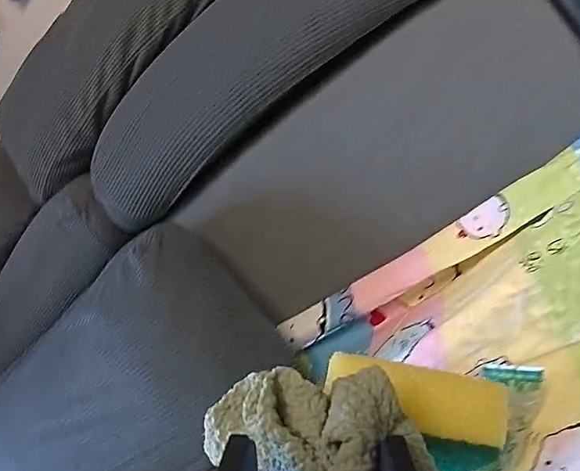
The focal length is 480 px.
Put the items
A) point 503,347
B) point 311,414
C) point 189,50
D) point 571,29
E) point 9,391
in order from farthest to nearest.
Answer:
point 9,391, point 189,50, point 571,29, point 503,347, point 311,414

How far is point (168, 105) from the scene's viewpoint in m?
0.670

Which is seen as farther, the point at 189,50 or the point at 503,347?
the point at 189,50

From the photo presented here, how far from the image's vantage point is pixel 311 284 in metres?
0.704

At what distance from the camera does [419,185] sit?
2.065ft

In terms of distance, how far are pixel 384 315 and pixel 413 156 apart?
22.8 cm

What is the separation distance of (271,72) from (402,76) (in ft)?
0.566

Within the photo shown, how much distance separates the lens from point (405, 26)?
596mm

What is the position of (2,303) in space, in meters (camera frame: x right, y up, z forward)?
(-0.617, -0.117, 0.891)

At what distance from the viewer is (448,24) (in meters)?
0.577

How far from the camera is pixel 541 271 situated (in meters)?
0.451

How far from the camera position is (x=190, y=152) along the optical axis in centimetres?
68.6

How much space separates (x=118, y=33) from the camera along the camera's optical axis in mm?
696

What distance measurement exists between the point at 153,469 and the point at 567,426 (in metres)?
0.502

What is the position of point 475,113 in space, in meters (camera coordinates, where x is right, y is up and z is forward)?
(0.238, 0.169, 0.587)

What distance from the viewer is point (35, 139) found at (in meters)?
0.789

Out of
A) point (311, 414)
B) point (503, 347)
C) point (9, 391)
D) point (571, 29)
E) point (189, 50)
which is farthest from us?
point (9, 391)

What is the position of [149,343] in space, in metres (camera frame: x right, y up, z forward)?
(-0.180, -0.132, 0.583)

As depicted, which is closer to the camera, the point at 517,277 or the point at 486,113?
the point at 517,277

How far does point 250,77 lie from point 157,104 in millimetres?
149

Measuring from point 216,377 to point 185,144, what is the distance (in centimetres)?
33.2

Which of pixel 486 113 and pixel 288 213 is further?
pixel 288 213

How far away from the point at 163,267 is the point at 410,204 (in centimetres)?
34.0
